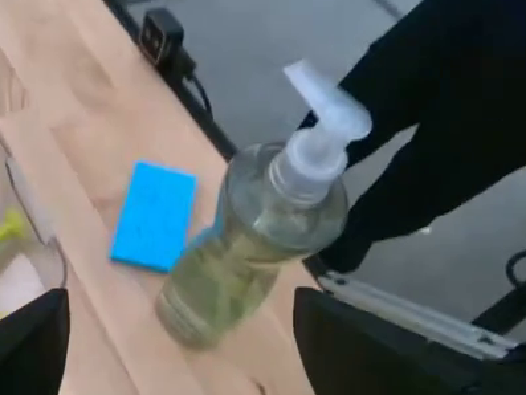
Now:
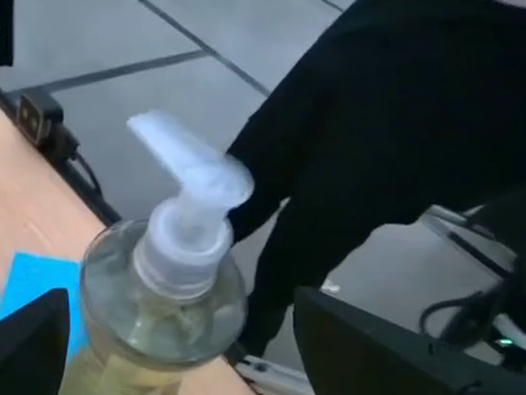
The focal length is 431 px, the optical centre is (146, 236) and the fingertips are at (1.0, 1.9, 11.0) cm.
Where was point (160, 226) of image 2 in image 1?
[294, 149]
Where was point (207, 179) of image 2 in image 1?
[339, 117]
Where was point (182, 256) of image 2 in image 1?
[307, 171]
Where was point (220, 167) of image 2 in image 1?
[349, 109]
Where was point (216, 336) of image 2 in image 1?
[320, 235]
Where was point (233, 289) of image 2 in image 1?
[339, 204]
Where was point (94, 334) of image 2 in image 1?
[225, 224]
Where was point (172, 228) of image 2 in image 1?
[304, 151]
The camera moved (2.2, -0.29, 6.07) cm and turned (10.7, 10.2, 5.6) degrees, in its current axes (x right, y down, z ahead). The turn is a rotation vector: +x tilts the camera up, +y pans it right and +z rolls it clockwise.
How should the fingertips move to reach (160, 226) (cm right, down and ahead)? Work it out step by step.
Same point in image 1: (294, 149)
Lens distortion: small
Without the rotation = (294, 149) rotated by (-10.7, -10.2, -5.6) degrees = (205, 223)
Disparity in x = 205 - 160 = 45 px
Pixels from centre = 205 - 146 = 59 px
Depth = (focal length × move right - pixels from centre × move ahead) / disparity = (431 × 2.2 - 59 × 6.07) / 45 = (948.2 - 358.13) / 45 = 590.07 / 45 = 13.1 cm
Right of the camera = (x - centre x) × depth / focal length = (160 - 146) × 13.1 / 431 = 0.4 cm
Down from the camera = (y - centre y) × depth / focal length = (226 - 236) × 13.1 / 431 = -0.3 cm
Offset = (right, down, depth) - fingertips = (0.4, -0.3, 13.1) - (1.0, 1.9, 11.0) = (-0.6, -2.2, 2.1) cm
Between the fingers? no
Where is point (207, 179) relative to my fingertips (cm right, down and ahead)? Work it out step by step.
Same point in image 1: (339, 117)
Lens distortion: small
Without the rotation = (339, 117) rotated by (-10.7, -10.2, -5.6) degrees = (240, 192)
Disparity in x = 240 - 207 = 33 px
Pixels from centre = 240 - 146 = 94 px
Depth = (focal length × move right - pixels from centre × move ahead) / disparity = (431 × 2.2 - 94 × 6.07) / 33 = (948.2 - 570.58) / 33 = 377.62 / 33 = 11.4 cm
Right of the camera = (x - centre x) × depth / focal length = (207 - 146) × 11.4 / 431 = 1.6 cm
Down from the camera = (y - centre y) × depth / focal length = (179 - 236) × 11.4 / 431 = -1.5 cm
Offset = (right, down, depth) - fingertips = (1.6, -1.5, 11.4) - (1.0, 1.9, 11.0) = (0.6, -3.4, 0.4) cm
Between the fingers? no
